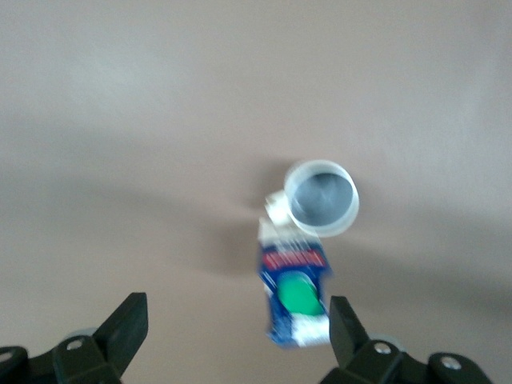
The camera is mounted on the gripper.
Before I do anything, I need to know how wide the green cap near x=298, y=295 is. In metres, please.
0.035 metres
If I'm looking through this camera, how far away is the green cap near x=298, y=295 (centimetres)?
28.8 centimetres
